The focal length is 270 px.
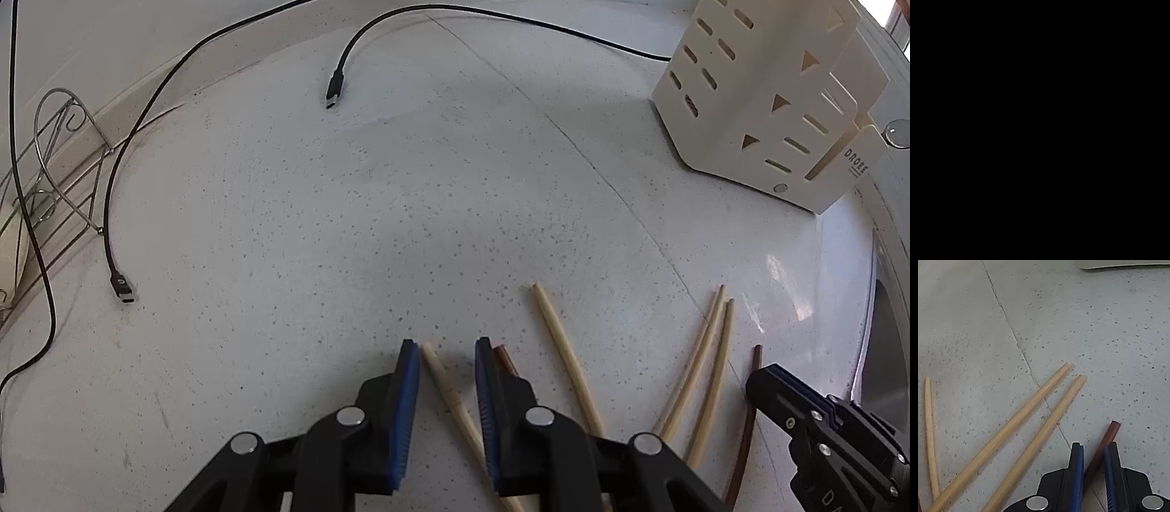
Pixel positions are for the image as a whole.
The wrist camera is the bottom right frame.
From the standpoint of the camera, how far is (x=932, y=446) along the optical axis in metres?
0.164

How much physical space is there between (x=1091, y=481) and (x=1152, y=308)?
0.365 ft

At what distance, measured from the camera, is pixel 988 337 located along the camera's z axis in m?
0.193

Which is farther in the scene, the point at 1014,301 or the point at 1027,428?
the point at 1014,301

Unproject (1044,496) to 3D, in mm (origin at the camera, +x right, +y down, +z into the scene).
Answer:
(-1, 37, 87)

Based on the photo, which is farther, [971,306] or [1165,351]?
[971,306]

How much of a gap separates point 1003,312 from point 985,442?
0.322 feet

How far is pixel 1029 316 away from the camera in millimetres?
189

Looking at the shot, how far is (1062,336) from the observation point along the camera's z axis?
0.171 m

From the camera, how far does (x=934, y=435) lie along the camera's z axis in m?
0.171

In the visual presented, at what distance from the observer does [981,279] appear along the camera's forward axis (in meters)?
0.232

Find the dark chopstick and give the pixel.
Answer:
(1103, 444)

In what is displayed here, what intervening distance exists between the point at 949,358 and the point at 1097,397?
116 millimetres

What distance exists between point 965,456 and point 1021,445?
0.037 metres

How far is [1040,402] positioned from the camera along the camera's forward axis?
15.5 centimetres

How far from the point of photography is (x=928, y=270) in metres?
0.282

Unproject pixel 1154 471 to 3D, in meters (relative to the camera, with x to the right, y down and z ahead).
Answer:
(0.051, 0.041, 0.118)
